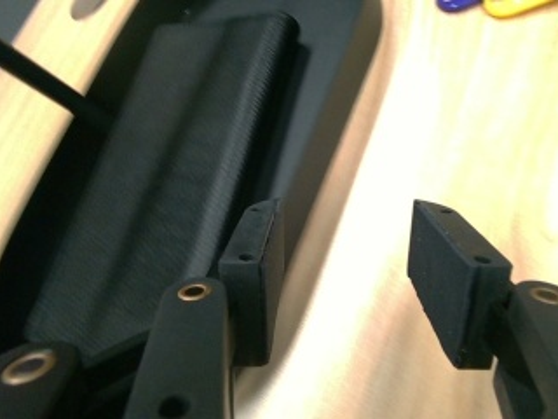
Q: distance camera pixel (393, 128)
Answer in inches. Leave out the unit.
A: 6.6
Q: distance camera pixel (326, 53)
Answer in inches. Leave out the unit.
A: 7.8
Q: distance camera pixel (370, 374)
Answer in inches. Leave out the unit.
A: 5.4
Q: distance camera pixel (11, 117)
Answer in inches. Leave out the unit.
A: 12.9
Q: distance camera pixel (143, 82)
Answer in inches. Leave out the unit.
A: 8.9
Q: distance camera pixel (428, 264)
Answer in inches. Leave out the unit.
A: 3.6
